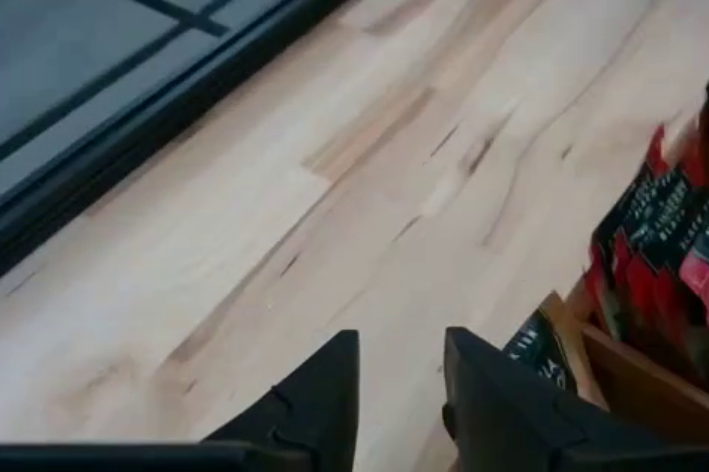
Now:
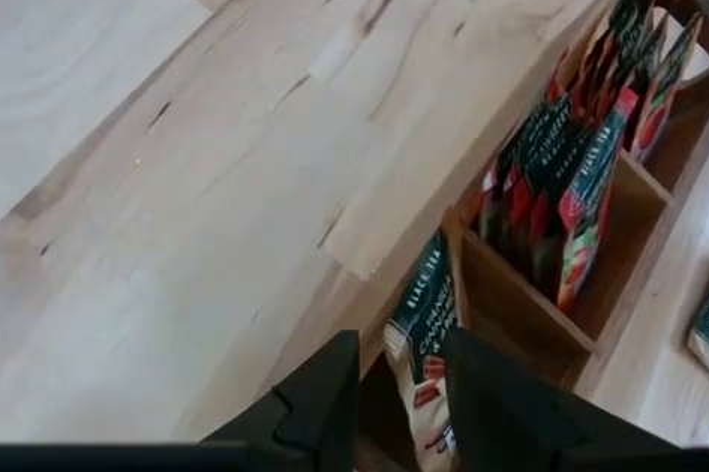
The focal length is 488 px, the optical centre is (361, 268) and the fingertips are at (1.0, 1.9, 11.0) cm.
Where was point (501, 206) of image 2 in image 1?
[620, 293]
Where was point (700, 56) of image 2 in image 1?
out of view
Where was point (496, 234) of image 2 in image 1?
[631, 331]
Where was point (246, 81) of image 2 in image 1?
[362, 229]
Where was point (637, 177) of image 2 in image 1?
out of view
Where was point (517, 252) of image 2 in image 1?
[668, 351]
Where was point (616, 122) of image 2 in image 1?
out of view
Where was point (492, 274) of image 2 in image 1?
[633, 375]
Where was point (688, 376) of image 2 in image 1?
out of view
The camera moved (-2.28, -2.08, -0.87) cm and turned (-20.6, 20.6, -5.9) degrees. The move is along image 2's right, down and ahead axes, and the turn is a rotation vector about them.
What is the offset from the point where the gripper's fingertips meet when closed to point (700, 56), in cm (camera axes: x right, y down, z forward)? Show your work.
Match in image 1: out of view, so can't triangulate
Depth ~ 22.7 cm
Right of the camera ~ 16.0 cm
Down from the camera ~ -10.1 cm
From the fingertips = (right, down, depth) - fingertips = (16.0, -10.1, 22.7) - (1.0, 1.9, 11.0) = (15.0, -12.0, 11.7) cm
Is that point where the fingertips would close? no
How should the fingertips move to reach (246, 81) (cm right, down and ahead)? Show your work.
Match in image 1: (362, 229)
Lens distortion: small
Without the rotation = (362, 229) rotated by (20.6, -20.6, 5.9) degrees = (182, 17)
Parallax in x = 182 - 246 = -64 px
Pixels from centre = 182 - 361 = -179 px
Depth = (focal length * move right - pixels from centre * move ahead) / parallax = (488 * (-2.28) - (-179) * (-0.87)) / (-64) = (-1112.64 - 155.73) / (-64) = -1268.37 / (-64) = 19.8 cm
Right of the camera = (x - centre x) * depth / focal length = (246 - 361) * 19.8 / 488 = -4.7 cm
Down from the camera = (y - centre y) * depth / focal length = (81 - 268) * 19.8 / 488 = -7.6 cm
From the fingertips = (right, down, depth) - fingertips = (-4.7, -7.6, 19.8) - (1.0, 1.9, 11.0) = (-5.7, -9.5, 8.8) cm
Is that point where the fingertips would close? no
